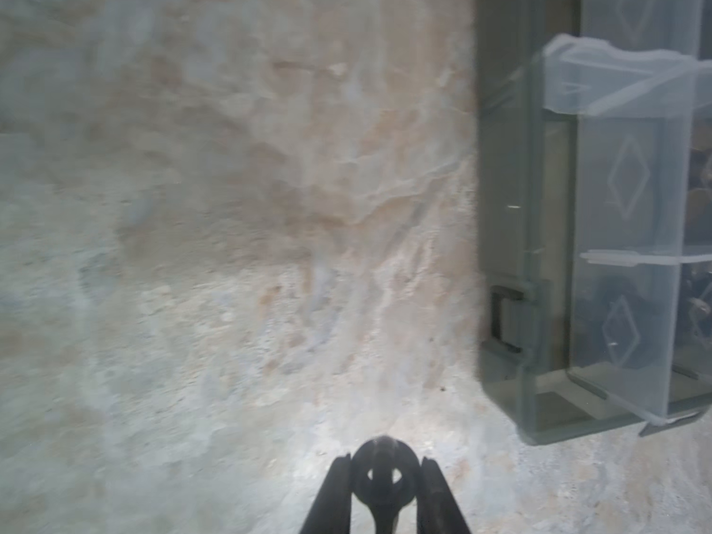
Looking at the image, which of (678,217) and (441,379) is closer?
(678,217)

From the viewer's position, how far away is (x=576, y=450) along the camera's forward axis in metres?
0.195

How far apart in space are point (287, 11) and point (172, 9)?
0.047 meters

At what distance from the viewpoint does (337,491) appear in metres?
0.074

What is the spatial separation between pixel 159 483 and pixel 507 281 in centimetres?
19.3

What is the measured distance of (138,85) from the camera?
0.480ft

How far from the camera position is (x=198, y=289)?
155mm

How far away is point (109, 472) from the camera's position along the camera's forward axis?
0.506 ft

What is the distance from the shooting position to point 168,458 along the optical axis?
0.158 m

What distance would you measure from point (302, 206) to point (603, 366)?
0.180 metres

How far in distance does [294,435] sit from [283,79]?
0.164 m

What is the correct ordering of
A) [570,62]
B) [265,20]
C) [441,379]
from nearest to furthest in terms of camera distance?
[570,62] → [265,20] → [441,379]

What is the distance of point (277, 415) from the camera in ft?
0.539

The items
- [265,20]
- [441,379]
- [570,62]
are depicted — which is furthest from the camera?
[441,379]

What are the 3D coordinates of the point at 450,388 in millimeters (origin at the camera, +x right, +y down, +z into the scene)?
(56, 67, 178)

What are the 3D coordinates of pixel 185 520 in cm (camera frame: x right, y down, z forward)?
(-8.6, 12.1, 16.1)

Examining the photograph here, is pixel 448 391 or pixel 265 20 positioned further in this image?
pixel 448 391

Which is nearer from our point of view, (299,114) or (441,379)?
(299,114)

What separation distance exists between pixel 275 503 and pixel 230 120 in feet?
0.595

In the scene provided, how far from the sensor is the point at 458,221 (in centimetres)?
17.2

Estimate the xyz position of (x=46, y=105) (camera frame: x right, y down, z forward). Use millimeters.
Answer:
(-123, -60, 142)

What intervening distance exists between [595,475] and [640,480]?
0.042 meters

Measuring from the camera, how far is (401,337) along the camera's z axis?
17.1cm
